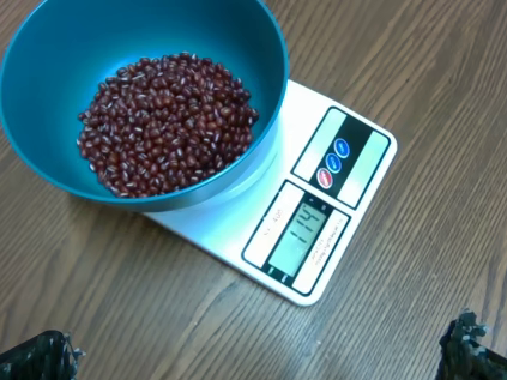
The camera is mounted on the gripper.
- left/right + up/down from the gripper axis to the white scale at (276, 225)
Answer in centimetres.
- 1.1 centimetres right / 5.5 centimetres down
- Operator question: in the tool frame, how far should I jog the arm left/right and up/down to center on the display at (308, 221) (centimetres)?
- 3.5 centimetres right / 5.4 centimetres down
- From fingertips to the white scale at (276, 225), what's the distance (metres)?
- 0.184 metres
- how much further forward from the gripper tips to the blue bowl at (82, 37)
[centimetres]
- 22.1 centimetres
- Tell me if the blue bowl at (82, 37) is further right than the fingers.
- No
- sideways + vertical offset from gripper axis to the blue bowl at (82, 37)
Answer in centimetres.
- 12.3 centimetres left / 6.6 centimetres up
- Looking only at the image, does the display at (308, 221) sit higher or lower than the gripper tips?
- Higher
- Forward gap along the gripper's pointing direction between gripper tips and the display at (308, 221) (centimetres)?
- 18.0 centimetres
